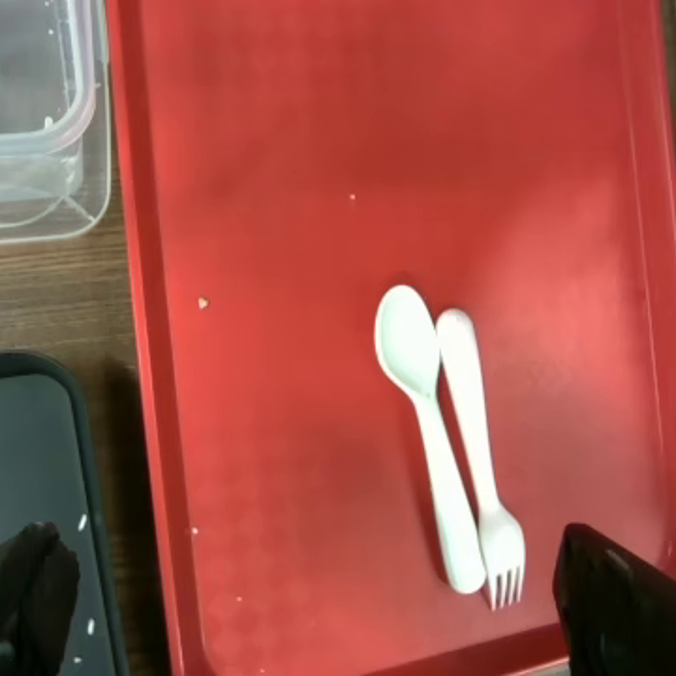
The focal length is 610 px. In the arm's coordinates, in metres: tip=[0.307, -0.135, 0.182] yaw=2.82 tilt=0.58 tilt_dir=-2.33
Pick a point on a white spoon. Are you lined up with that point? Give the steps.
White spoon: pixel (404, 331)
Going straight down, the gripper lands at: (203, 437)
Offset right in the picture ≈ 0.095 m
Offset up in the picture ≈ 0.050 m
Picture right, in the arm's axes = (cos(yaw), sin(yaw)) = (cos(2.82), sin(2.82)) = (-0.949, 0.316)
Picture up, in the arm's axes = (-sin(yaw), cos(yaw)) = (-0.316, -0.949)
Move = offset right × picture right + offset up × picture up = 0.095 × (-0.949, 0.316) + 0.050 × (-0.316, -0.949) = (-0.106, -0.017) m
New position = tip + move = (0.307, -0.135) + (-0.106, -0.017) = (0.201, -0.152) m
Length of the move = √((-0.106)² + (-0.017)²) = 0.107 m
Lined up (within 0.02 m)? 0.107 ≥ 0.02, so no
